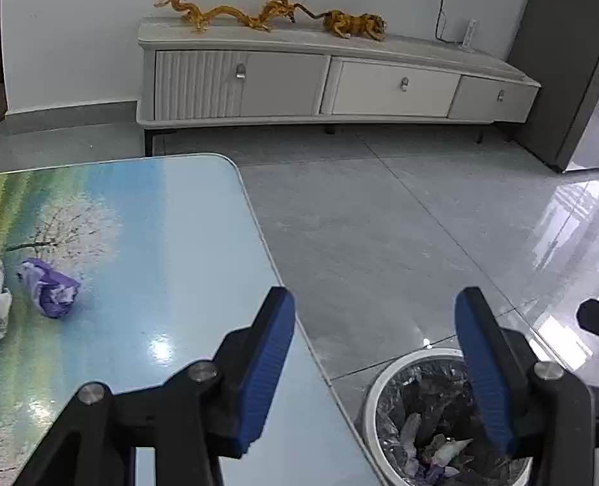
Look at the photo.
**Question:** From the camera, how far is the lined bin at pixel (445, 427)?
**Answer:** 539 mm.

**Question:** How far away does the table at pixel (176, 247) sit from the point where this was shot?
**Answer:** 340 mm.

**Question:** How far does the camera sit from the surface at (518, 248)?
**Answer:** 1163 mm.

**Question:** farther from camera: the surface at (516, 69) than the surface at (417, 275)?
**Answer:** Yes.

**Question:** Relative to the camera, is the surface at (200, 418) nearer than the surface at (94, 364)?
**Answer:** Yes.

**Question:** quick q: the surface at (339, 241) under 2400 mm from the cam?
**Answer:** Yes.

